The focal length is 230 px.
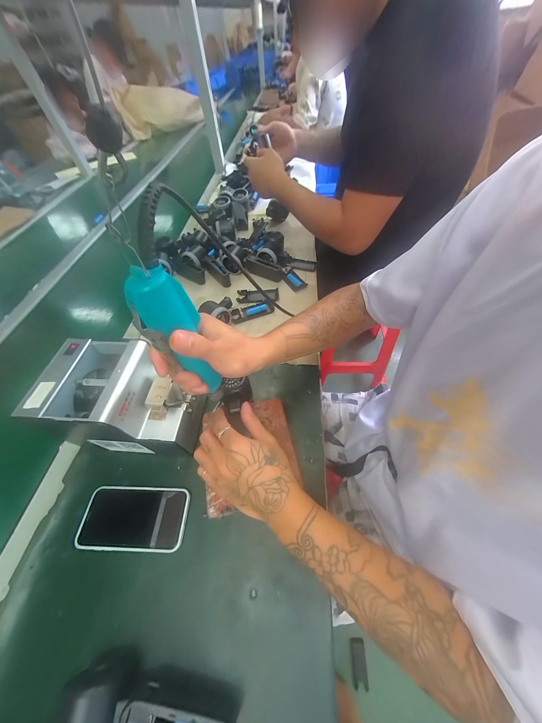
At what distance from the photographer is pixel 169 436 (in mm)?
317

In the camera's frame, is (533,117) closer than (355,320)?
No

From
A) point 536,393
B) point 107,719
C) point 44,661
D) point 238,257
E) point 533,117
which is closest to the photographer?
point 536,393

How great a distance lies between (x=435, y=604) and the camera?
216 mm

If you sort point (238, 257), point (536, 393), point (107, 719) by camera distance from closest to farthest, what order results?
point (536, 393)
point (107, 719)
point (238, 257)

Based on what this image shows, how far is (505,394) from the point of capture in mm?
199

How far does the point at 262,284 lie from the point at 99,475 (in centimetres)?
51.4

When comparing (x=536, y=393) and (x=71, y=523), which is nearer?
(x=536, y=393)

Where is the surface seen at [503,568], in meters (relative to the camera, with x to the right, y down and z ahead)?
(0.195, 0.174, 0.194)

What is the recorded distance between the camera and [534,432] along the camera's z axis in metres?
0.176

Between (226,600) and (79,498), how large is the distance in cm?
25.9

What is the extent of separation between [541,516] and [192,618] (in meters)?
0.366

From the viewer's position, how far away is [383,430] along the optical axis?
46.3 cm

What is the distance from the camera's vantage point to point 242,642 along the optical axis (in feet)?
0.865

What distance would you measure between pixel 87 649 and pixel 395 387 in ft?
1.643

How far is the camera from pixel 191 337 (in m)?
0.212

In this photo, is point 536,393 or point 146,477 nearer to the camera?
point 536,393

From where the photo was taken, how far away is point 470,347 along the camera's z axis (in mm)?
228

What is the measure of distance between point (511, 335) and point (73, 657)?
0.562 m

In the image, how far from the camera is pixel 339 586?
0.229m

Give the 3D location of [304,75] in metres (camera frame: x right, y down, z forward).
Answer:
(0.172, -1.451, 1.173)

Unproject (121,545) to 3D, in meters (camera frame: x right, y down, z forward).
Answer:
(-0.202, 0.247, 0.311)

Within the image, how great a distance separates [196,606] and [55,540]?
8.54 inches
